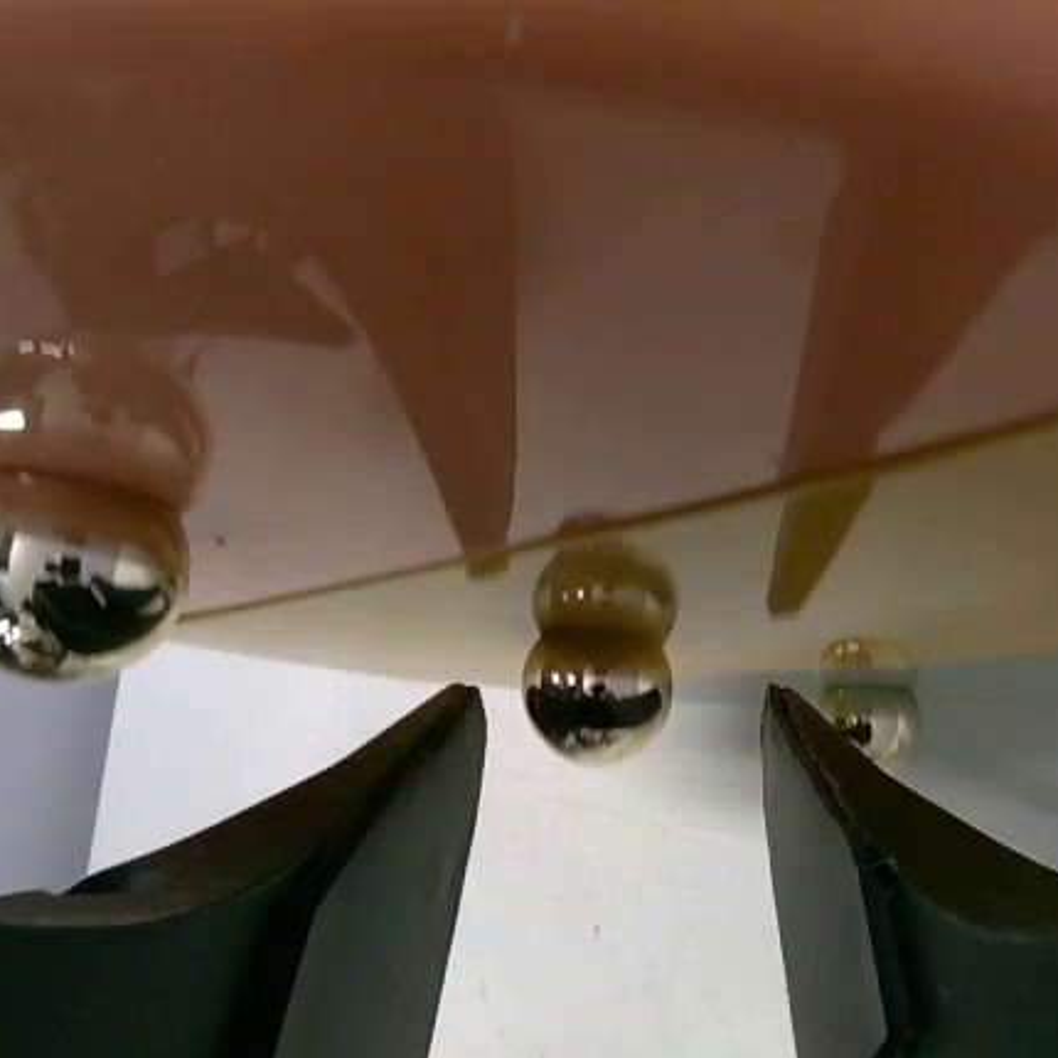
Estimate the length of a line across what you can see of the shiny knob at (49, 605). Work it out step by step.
Actual size ~ 2.0 cm
Opposite edges: (36, 678), (72, 484)
Size in the image = sqrt((72 - 36)**2 + (678 - 484)**2) = 197 px
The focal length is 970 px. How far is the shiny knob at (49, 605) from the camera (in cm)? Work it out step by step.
Distance = focal length * actual size / size in the image = 970 * 2.0 / 197 = 9.8 cm
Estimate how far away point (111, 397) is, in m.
0.082
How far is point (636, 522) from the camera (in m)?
0.106
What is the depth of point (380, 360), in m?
0.075
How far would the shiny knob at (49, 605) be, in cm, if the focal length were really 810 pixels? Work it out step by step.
Distance = focal length * actual size / size in the image = 810 * 2.0 / 197 = 8.2 cm
